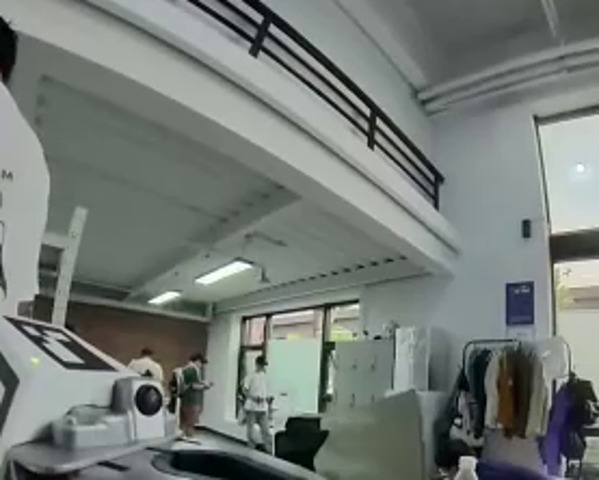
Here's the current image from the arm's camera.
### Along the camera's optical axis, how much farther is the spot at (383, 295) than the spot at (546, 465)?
2.11 m

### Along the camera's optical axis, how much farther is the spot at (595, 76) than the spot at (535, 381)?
0.68 m

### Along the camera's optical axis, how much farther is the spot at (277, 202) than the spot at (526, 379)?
0.94 m

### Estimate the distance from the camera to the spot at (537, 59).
2.91 m

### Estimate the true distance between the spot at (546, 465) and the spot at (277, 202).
3.02 m

